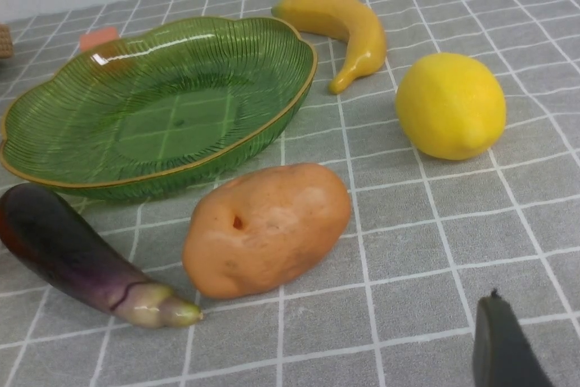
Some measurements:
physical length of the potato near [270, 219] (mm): 91
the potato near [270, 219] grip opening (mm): 61
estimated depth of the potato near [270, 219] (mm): 248
